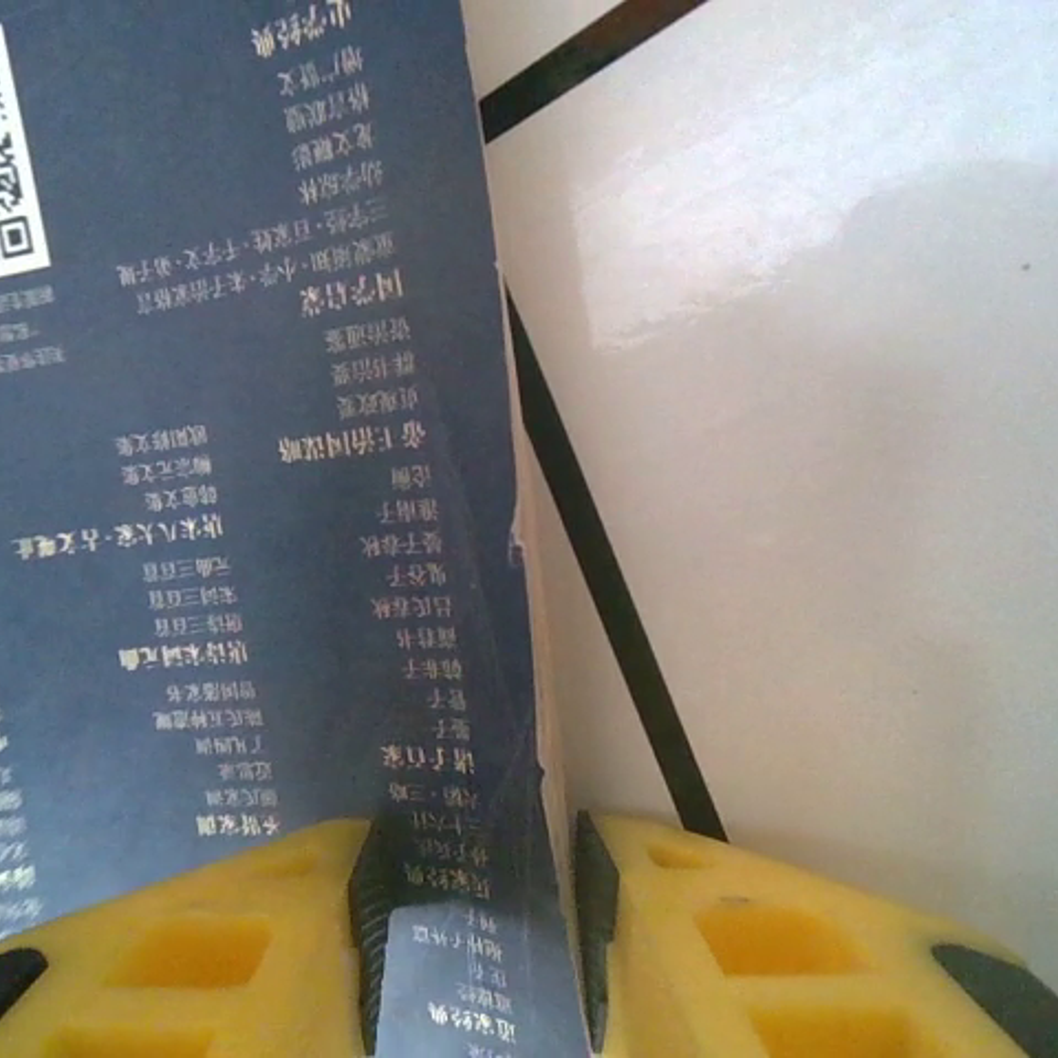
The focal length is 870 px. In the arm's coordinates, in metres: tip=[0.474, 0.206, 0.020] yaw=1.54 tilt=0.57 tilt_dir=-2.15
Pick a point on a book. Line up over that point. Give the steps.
Book: at (142, 505)
Going straight down, the gripper lands at: (481, 859)
Gap right in the picture ≈ -0.033 m
Gap up in the picture ≈ 0.038 m
Picture right, in the arm's axes = (cos(yaw), sin(yaw)) = (cos(1.54), sin(1.54)) = (0.031, 1.000)
Picture up, in the arm's axes = (-sin(yaw), cos(yaw)) = (-1.000, 0.031)
Move = gap right × picture right + gap up × picture up = -0.033 × (0.031, 1.000) + 0.038 × (-1.000, 0.031) = (-0.039, -0.032) m
New position = tip + move = (0.474, 0.206) + (-0.039, -0.032) = (0.435, 0.174) m
Distance to move = √((-0.039)² + (-0.032)²) = 0.050 m
Lined up before moving (within 0.02 m)? 0.050 ≥ 0.02, so no
